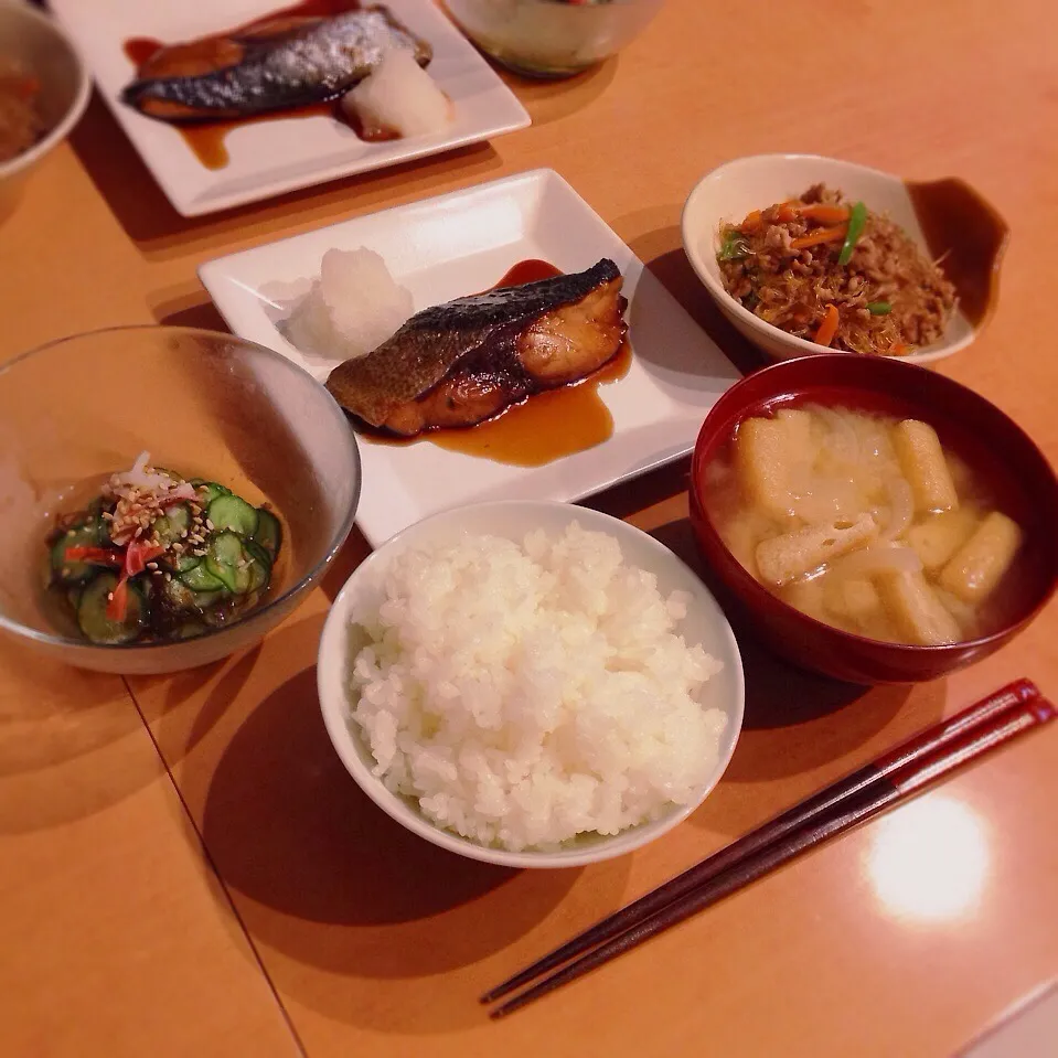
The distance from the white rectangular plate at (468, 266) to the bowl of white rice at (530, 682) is 24.5 cm.
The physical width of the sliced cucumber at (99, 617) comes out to 2.2 cm.
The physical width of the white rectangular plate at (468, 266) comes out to 13.8 cm.
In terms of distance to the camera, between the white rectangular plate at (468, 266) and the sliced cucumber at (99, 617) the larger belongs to the white rectangular plate.
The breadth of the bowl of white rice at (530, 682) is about 12.2 cm.
